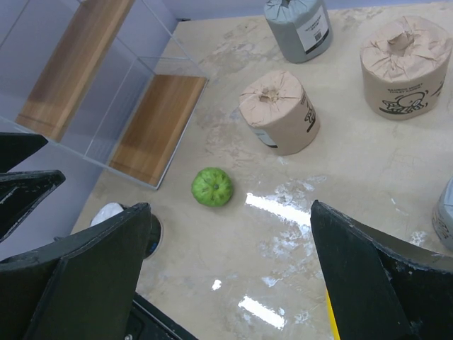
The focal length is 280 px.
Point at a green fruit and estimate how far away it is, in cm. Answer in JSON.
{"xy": [211, 185], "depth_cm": 49.3}
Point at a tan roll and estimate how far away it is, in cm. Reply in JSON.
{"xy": [405, 58], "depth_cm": 35.8}
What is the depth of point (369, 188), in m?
0.431
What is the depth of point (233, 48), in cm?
68.7
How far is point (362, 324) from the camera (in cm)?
9.1
